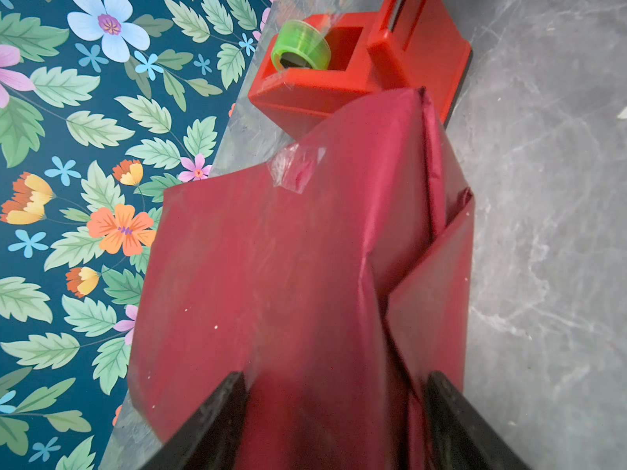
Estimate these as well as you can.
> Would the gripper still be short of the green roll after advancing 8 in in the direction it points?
No
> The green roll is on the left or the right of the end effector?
Relative to the end effector, the green roll falls on the left.
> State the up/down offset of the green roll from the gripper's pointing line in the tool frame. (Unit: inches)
Viewed through the wrist-mounted camera, the green roll is displaced vertically from the gripper's boresight by 4.5 in up.
